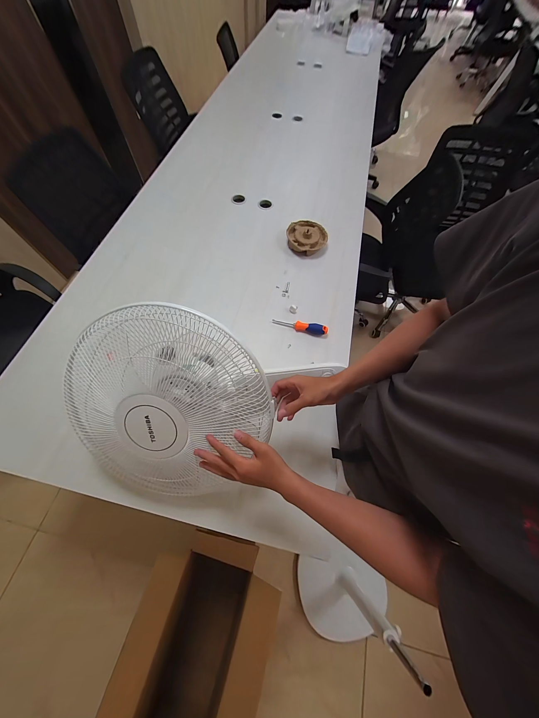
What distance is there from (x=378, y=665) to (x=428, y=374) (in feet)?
5.946

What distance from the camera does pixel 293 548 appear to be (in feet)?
1.828

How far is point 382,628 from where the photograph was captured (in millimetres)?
735

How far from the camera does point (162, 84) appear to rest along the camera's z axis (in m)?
1.224

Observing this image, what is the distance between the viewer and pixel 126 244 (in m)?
1.055

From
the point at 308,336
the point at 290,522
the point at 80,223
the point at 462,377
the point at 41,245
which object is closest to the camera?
the point at 462,377

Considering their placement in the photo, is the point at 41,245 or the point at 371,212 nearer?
the point at 371,212

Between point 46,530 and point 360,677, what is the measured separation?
1699 millimetres

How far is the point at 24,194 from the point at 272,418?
3.633 ft

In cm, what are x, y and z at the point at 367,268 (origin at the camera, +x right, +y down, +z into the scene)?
(42.1, -38.9, 102.4)

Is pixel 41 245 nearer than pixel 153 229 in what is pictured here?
No

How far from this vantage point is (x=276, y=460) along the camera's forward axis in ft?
1.369

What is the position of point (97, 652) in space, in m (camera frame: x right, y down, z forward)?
(-0.787, 1.346, 1.094)

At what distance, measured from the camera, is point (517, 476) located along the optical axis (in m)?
0.192

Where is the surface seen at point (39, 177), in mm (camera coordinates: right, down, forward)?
(-799, -632, 829)

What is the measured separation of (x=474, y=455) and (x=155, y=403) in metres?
0.451

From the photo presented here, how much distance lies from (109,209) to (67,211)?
0.162 metres

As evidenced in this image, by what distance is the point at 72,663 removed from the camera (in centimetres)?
103.2

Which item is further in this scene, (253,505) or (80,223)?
(80,223)

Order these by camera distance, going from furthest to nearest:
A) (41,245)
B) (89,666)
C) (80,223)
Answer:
(41,245)
(89,666)
(80,223)

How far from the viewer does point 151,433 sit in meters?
0.452

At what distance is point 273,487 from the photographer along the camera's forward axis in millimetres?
417

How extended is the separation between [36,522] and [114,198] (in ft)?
5.044
